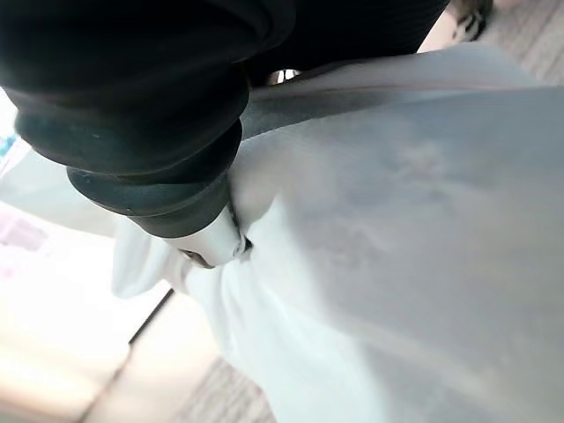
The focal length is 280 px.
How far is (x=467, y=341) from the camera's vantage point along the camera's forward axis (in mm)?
99

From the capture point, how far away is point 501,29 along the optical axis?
0.785 meters

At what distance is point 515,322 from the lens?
0.317ft

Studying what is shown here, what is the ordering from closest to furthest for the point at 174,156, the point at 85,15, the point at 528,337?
1. the point at 85,15
2. the point at 174,156
3. the point at 528,337

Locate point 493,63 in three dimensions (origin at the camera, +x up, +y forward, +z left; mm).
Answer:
(63, 107, -86)

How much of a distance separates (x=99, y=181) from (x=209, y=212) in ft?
0.086

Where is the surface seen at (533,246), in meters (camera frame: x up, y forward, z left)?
(-0.008, 0.097, -0.092)

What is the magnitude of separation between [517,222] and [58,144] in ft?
0.452

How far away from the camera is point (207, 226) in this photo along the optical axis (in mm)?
79

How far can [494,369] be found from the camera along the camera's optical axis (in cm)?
9.8

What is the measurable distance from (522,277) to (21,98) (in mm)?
146

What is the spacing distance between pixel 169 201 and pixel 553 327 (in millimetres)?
131

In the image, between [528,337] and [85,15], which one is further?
[528,337]

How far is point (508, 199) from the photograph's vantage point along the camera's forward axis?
0.098m

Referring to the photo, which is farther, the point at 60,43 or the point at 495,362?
the point at 495,362

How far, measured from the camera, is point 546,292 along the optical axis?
9.5 centimetres

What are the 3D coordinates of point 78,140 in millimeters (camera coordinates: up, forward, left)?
(17, 54, 38)

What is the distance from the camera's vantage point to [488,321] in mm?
98

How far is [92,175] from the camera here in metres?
0.061

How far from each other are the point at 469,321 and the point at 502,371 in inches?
0.82

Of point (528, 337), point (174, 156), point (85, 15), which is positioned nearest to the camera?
point (85, 15)

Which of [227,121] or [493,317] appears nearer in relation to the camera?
[227,121]

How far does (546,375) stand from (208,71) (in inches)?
5.56
